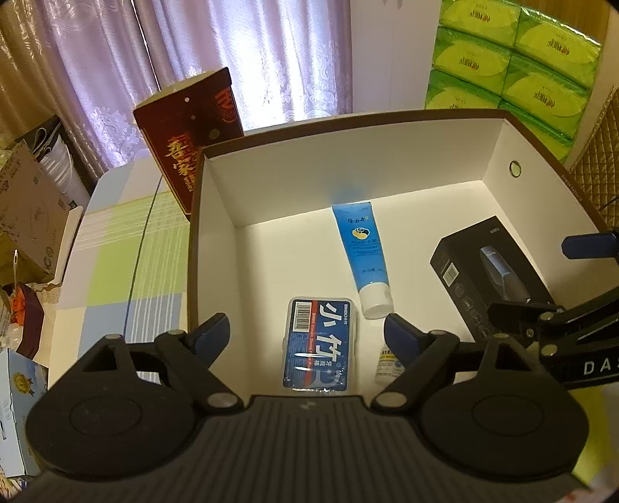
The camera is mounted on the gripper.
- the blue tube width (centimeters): 4
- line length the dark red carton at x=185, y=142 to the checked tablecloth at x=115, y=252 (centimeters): 19
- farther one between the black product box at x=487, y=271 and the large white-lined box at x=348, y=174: large white-lined box
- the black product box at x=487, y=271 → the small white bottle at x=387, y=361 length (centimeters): 12
